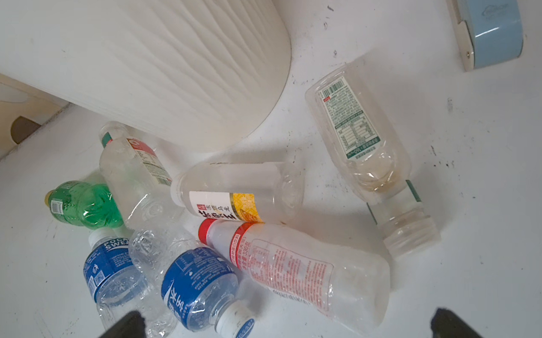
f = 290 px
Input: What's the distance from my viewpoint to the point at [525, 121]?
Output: Estimated at 8.9 inches.
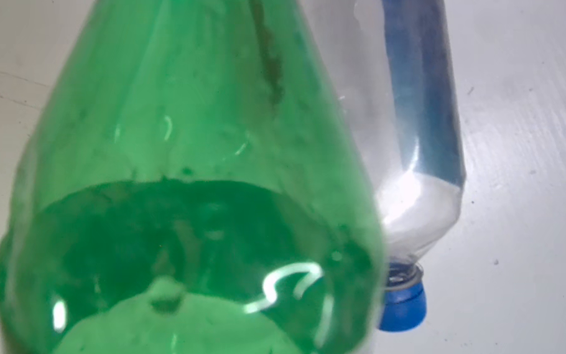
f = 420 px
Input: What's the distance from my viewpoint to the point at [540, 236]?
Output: Estimated at 10.8 inches.
